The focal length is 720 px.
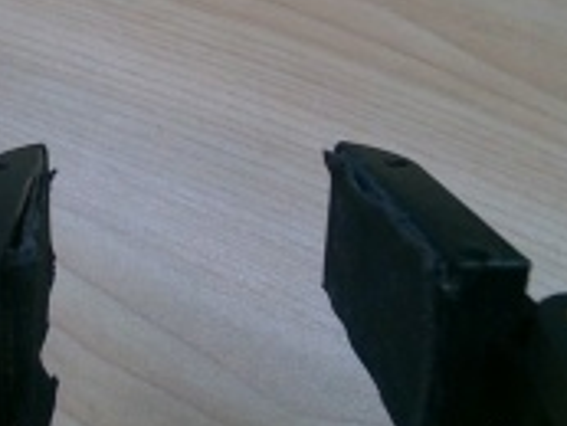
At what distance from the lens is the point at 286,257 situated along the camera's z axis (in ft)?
0.559

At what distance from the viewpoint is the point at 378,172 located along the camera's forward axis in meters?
0.098

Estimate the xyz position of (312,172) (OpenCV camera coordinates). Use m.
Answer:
(0.007, -0.010, 0.182)

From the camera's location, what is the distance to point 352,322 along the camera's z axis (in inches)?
4.01

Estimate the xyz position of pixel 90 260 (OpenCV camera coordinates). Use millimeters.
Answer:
(-46, 11, 165)

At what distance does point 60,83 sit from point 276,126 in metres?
0.062

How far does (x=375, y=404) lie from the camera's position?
0.155 meters

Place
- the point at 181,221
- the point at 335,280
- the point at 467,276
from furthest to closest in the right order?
the point at 181,221, the point at 335,280, the point at 467,276

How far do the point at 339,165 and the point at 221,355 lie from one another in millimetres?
68

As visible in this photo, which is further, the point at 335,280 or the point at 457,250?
the point at 335,280

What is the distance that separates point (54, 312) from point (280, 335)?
2.00 inches

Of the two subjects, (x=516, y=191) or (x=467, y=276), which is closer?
(x=467, y=276)

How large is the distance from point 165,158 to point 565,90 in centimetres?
10.4

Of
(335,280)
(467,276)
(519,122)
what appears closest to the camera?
(467,276)

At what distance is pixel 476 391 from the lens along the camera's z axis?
0.271 ft

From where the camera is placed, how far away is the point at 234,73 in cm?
19.7

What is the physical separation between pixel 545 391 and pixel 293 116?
12.6cm

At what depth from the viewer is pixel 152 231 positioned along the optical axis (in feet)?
0.559

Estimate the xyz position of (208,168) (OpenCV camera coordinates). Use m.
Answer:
(-0.019, -0.011, 0.181)

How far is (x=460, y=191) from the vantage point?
0.183 m

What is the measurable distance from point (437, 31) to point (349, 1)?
1.02 inches

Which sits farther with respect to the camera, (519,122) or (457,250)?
(519,122)

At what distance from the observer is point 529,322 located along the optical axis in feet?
0.259
